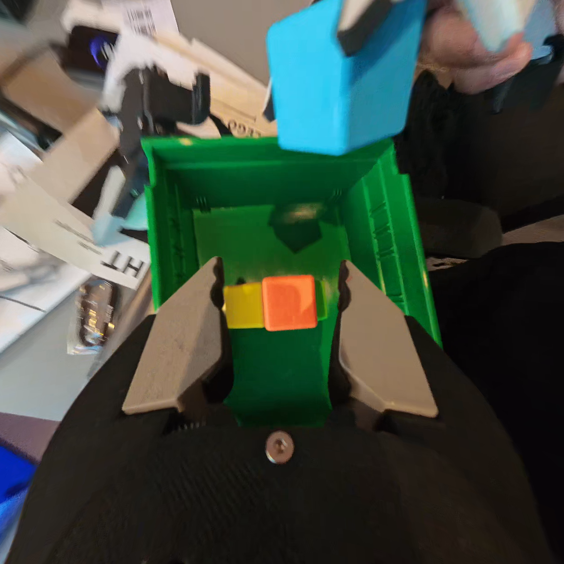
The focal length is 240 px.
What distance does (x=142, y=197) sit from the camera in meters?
0.223

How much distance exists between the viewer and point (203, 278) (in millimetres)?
111

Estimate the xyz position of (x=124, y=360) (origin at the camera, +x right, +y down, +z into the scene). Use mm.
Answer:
(-48, 24, 72)

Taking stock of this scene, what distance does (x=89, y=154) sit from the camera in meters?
0.256

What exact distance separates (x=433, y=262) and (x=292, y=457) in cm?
51.7

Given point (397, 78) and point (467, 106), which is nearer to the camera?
point (397, 78)

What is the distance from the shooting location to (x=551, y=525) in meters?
0.149

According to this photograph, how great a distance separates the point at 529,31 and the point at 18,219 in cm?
37.4

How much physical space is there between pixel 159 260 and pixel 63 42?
36.5 centimetres

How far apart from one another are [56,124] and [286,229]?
11.98 inches

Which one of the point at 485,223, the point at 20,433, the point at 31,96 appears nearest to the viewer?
the point at 31,96

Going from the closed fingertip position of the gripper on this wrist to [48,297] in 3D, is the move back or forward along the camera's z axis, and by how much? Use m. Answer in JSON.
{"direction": "forward", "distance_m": 0.100}

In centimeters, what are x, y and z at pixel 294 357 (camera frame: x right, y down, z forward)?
(1.5, 8.8, 27.5)

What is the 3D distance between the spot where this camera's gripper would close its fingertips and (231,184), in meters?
0.127

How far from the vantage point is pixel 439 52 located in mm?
130

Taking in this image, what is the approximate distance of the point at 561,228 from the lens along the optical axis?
1215mm

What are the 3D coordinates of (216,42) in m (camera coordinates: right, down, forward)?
(-0.087, -0.321, 0.317)

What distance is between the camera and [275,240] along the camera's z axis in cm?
28.5

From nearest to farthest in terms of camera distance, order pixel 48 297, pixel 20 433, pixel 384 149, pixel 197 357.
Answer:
1. pixel 197 357
2. pixel 384 149
3. pixel 48 297
4. pixel 20 433

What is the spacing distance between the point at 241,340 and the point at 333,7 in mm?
254

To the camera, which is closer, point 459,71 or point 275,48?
point 275,48

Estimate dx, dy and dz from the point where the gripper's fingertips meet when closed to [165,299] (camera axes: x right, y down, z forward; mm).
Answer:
(-85, 28, 22)

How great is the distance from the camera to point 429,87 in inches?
20.43

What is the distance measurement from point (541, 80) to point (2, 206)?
39.1cm

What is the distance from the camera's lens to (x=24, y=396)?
0.249 meters

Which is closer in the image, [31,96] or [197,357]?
[197,357]

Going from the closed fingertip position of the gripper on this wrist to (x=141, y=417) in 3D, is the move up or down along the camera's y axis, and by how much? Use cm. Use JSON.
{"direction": "down", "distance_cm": 4.9}
